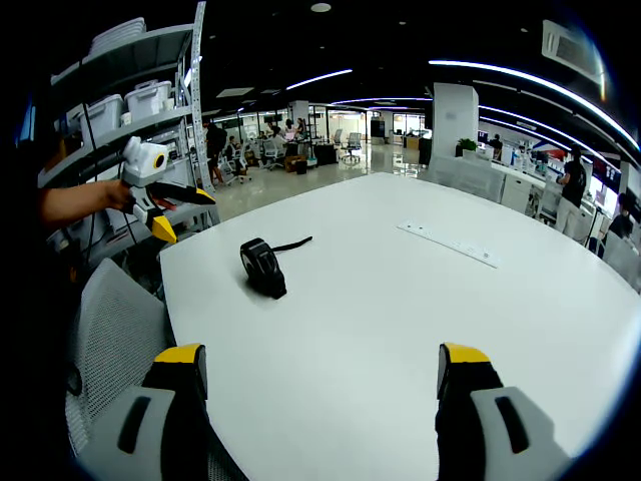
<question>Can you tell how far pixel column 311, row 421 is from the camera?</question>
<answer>17.7 centimetres</answer>
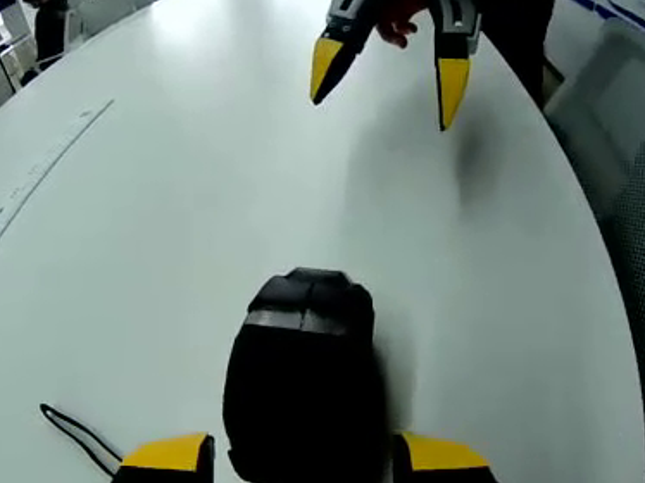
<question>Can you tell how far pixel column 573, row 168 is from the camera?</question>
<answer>31.2 centimetres</answer>
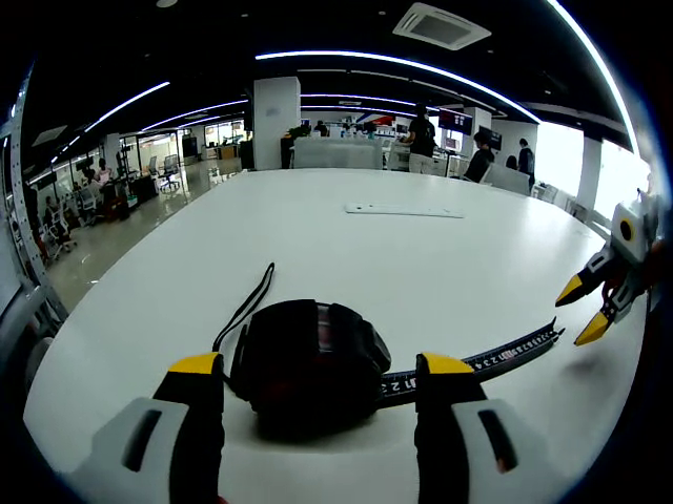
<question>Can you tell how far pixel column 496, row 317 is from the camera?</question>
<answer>19.5 centimetres</answer>
